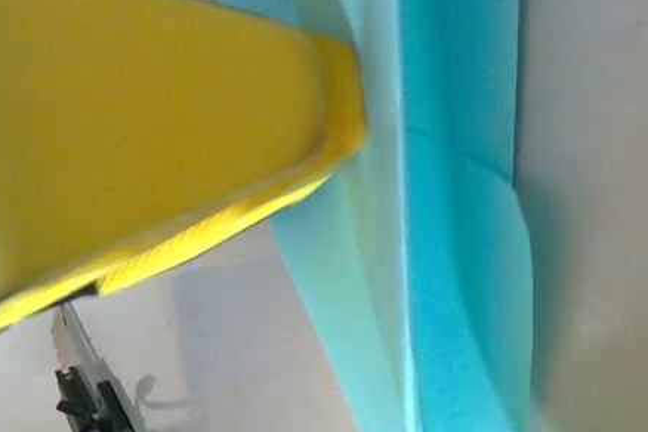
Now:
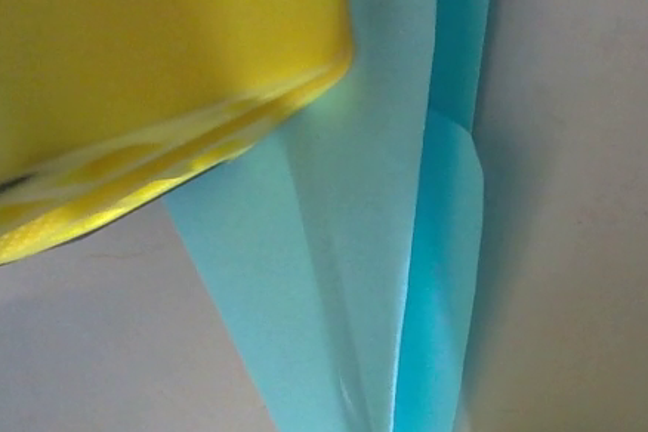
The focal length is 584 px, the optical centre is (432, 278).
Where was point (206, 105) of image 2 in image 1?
moved
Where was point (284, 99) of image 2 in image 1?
moved
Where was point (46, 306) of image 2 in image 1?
[208, 272]
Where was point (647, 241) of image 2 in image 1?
out of view
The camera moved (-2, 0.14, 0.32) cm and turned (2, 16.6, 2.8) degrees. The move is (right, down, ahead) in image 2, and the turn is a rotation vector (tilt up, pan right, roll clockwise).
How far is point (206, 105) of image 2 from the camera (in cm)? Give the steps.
Match in image 1: it moved, so can't triangulate
Depth by eye ≈ 5.4 cm
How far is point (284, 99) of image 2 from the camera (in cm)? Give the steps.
Match in image 1: it moved, so can't triangulate
Depth by eye ≈ 7.4 cm
